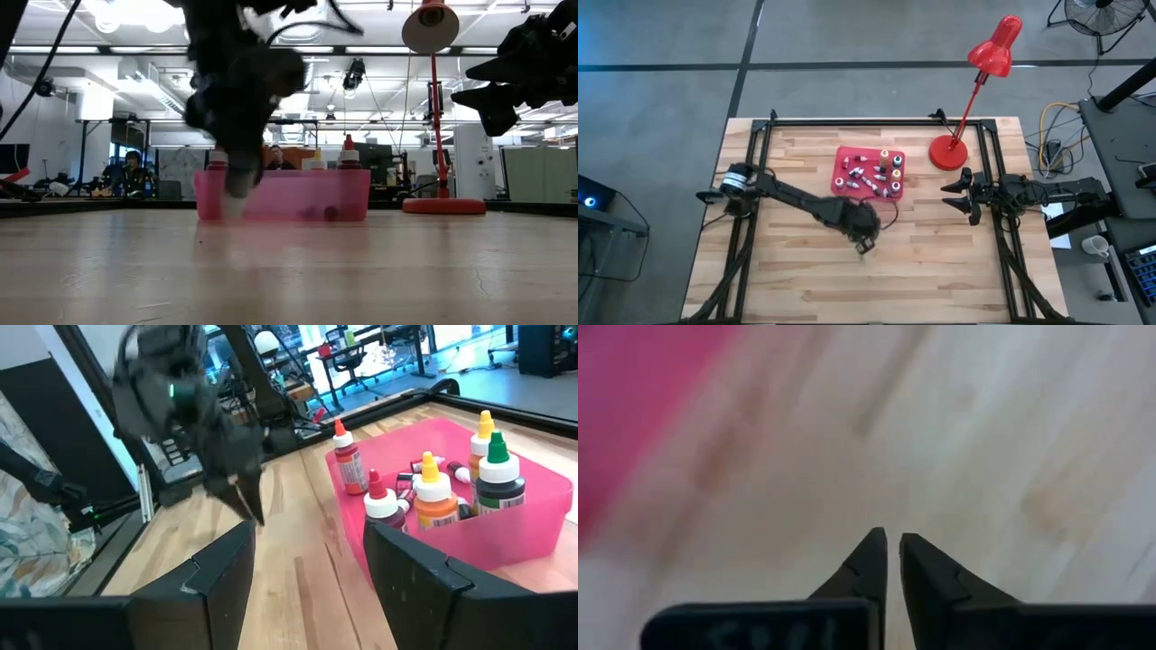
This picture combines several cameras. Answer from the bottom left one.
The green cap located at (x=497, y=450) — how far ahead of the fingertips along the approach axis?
13cm.
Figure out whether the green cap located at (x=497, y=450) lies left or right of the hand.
For the green cap located at (x=497, y=450), it's right.
